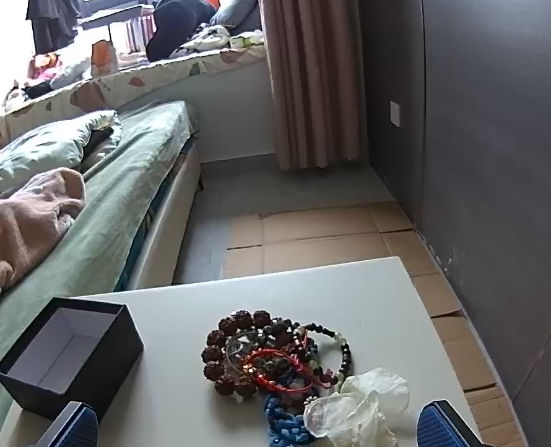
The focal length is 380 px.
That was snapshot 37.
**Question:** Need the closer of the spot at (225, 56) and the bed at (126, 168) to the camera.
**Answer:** the bed at (126, 168)

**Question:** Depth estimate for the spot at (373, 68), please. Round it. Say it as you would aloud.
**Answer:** five feet

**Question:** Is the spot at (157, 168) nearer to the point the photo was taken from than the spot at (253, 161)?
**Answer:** yes

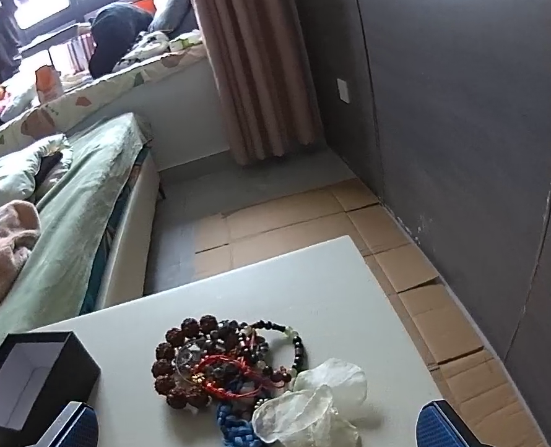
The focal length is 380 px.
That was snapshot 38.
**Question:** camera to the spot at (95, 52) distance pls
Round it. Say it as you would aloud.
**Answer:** six feet

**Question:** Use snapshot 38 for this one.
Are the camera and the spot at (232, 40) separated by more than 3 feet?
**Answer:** yes

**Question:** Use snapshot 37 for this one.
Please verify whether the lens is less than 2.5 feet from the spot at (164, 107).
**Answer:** no

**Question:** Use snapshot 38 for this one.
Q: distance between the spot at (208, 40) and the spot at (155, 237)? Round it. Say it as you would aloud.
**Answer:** three feet

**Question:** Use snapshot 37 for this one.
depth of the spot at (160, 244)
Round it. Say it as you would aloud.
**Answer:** three feet

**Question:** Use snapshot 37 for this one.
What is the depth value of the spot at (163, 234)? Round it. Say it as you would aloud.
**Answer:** three feet

